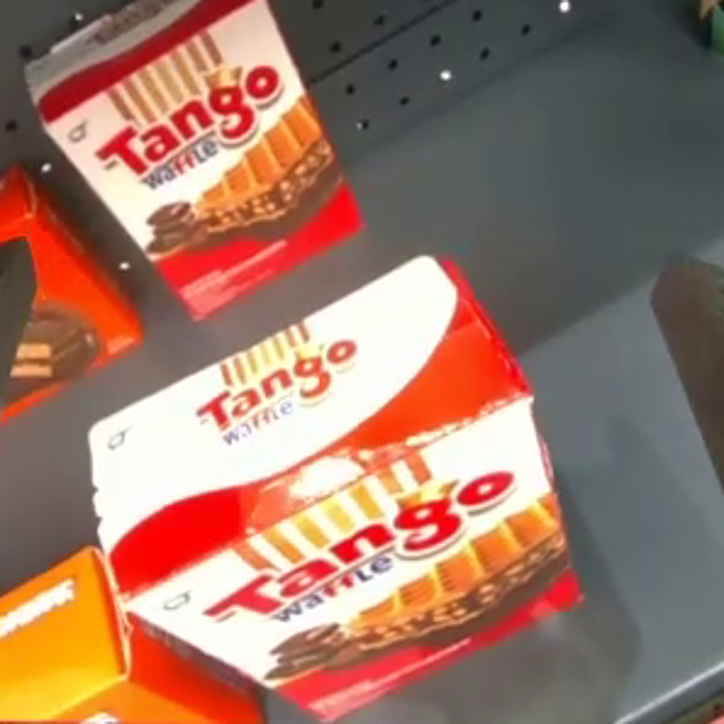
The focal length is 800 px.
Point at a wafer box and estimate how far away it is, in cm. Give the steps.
Location: (337, 542)
Endpoints: (126, 606), (530, 415)
Apparent size = √((530 - 126)² + (606 - 415)²) = 447 px
Actual size ≈ 9.5 cm
Distance = focal length × actual size / apparent size = 800 × 9.5 / 447 = 17.0 cm
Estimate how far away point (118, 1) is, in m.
0.341
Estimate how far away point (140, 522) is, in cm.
17.4
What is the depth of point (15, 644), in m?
0.211
